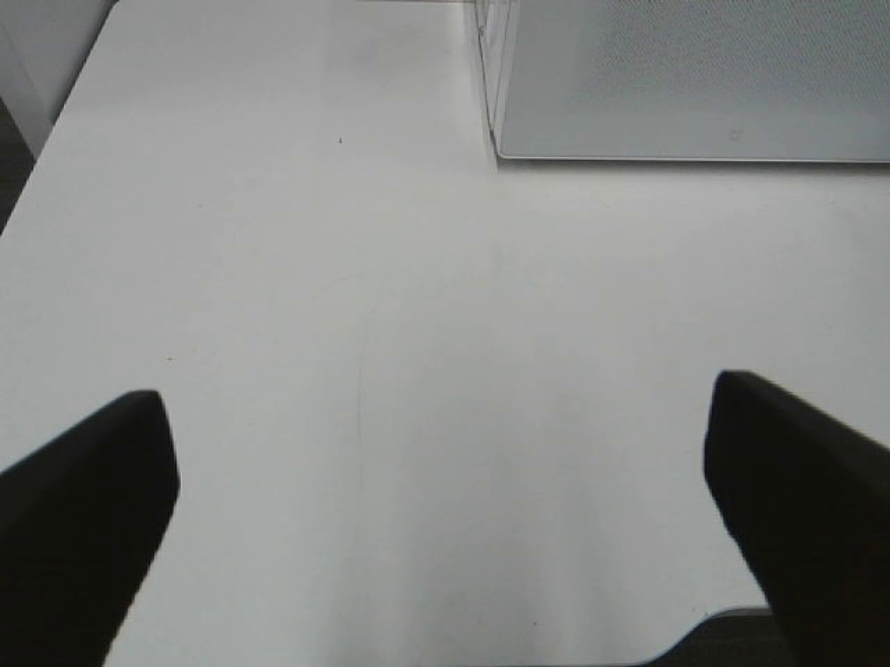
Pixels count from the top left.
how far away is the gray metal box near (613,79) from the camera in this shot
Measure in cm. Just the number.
48.1
